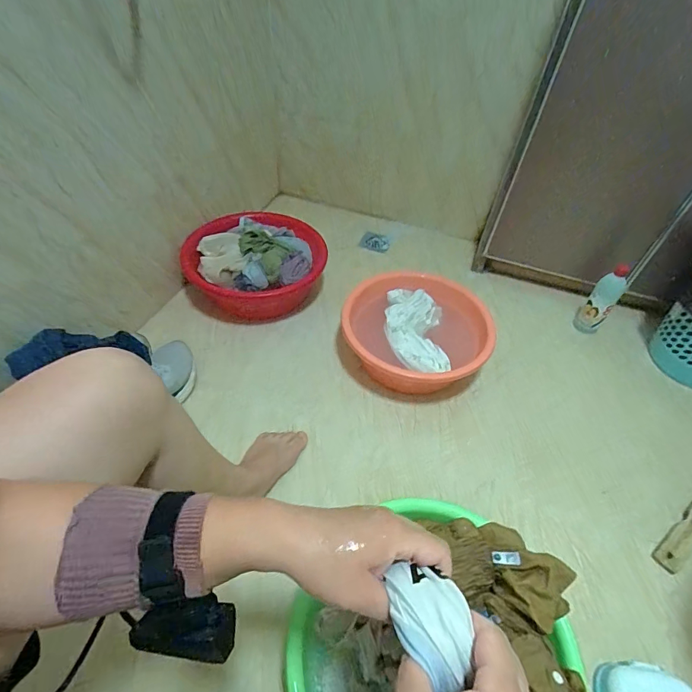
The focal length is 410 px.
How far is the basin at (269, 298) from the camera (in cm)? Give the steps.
Opposite edges: (179, 262), (327, 262)
Real size ≈ 40.8 cm
Apparent size = 327 − 179 = 148 px
Distance = focal length × real size ÷ apparent size = 410 × 40.8 ÷ 148 = 113.0 cm
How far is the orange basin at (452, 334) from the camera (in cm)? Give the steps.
Opposite edges: (341, 332), (496, 332)
Real size ≈ 36.8 cm
Apparent size = 496 − 341 = 155 px
Distance = focal length × real size ÷ apparent size = 410 × 36.8 ÷ 155 = 97.3 cm
